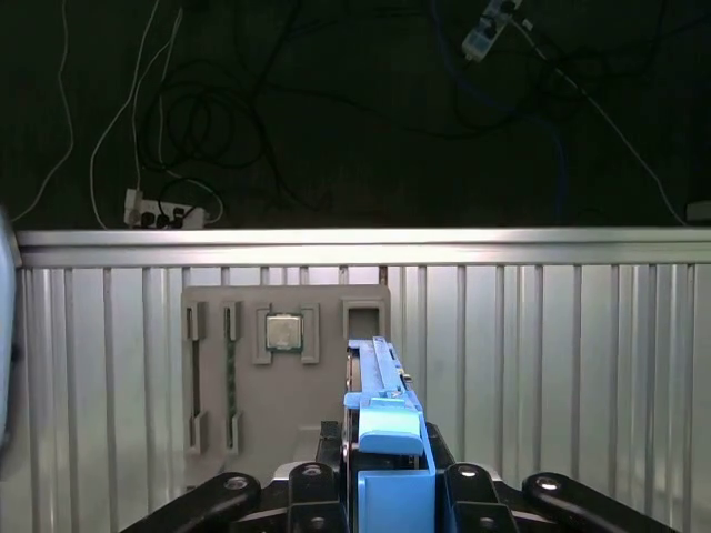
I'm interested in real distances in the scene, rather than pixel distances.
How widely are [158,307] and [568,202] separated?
47.93 inches

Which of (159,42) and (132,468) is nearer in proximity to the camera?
(132,468)

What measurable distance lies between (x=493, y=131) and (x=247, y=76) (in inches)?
29.05

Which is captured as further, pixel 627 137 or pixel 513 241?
pixel 627 137

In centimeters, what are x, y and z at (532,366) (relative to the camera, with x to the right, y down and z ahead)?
(18.3, 9.8, 45.1)

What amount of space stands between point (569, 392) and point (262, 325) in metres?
0.321

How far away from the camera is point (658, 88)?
4.207 feet

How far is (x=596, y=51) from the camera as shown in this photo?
4.173 feet

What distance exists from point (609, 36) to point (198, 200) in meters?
1.294

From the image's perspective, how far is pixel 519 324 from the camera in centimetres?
45.0

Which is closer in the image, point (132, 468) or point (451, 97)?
point (132, 468)

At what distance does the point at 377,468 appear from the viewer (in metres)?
0.124

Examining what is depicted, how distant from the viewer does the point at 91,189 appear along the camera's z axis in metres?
1.279

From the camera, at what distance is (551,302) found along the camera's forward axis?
450 mm

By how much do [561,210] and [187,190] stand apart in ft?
3.628

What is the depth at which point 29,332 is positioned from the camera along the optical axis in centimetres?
44.2

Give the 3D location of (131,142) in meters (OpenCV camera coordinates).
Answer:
(-0.656, -0.380, 1.277)

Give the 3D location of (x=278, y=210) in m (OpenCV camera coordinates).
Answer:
(-0.225, -0.181, 1.283)

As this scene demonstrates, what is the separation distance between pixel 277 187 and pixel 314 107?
10.11 inches

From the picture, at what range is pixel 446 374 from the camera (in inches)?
17.72

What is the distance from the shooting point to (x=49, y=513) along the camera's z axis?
448 mm
